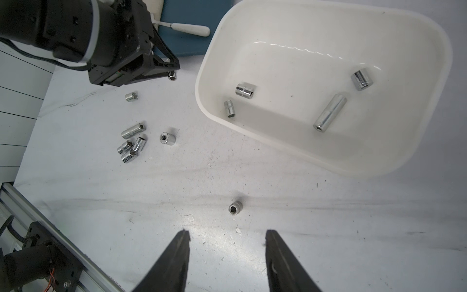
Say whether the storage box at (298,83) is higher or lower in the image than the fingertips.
Higher

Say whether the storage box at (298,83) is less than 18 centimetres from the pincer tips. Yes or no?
No

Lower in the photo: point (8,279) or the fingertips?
Point (8,279)

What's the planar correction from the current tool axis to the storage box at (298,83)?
Right by 10.4 centimetres, up by 5.7 centimetres

